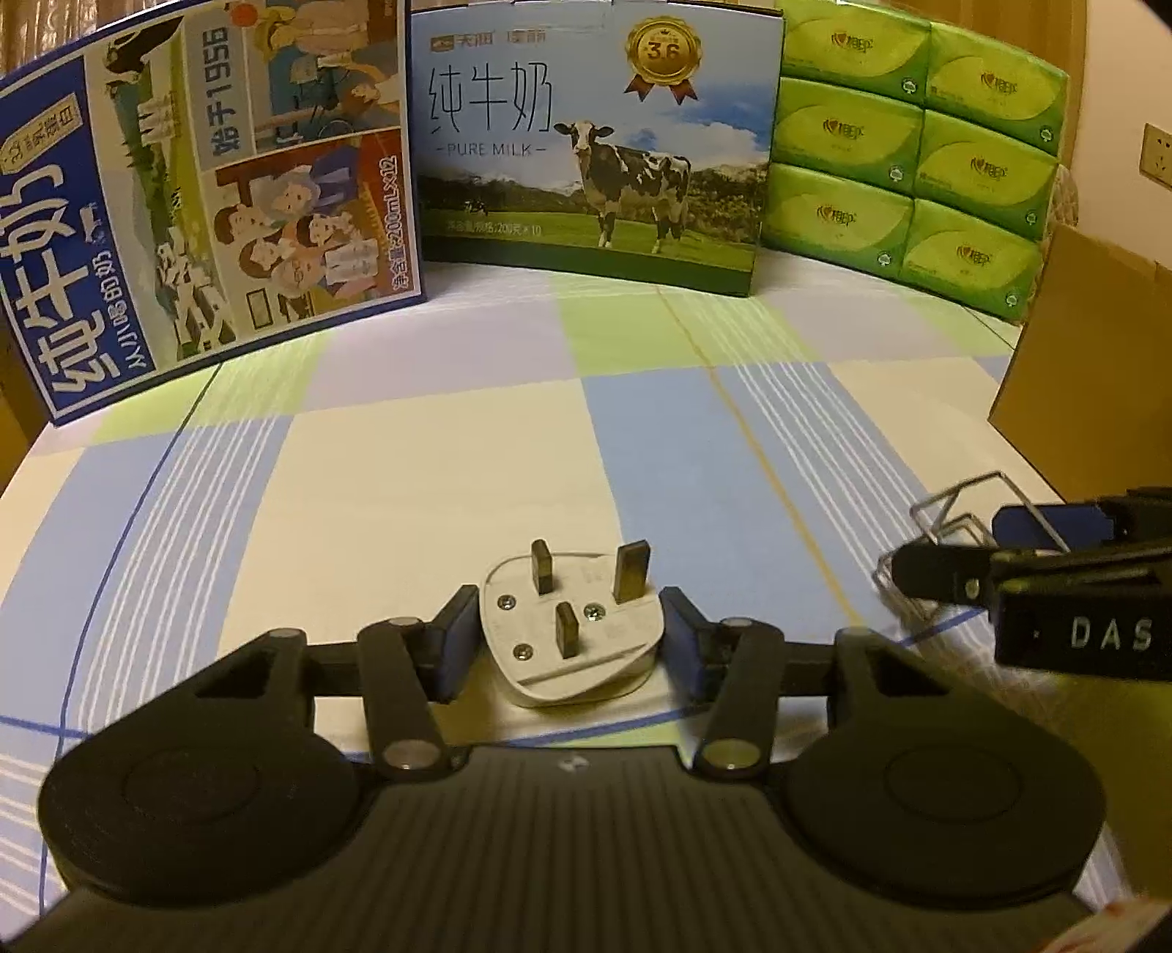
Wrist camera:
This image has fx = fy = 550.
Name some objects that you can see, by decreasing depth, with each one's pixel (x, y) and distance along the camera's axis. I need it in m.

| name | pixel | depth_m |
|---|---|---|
| green milk carton box | [861, 226] | 0.388 |
| green milk carton box | [960, 256] | 0.358 |
| green milk carton box | [869, 138] | 0.337 |
| blue milk carton box | [628, 139] | 0.300 |
| metal wire frame | [932, 514] | 0.202 |

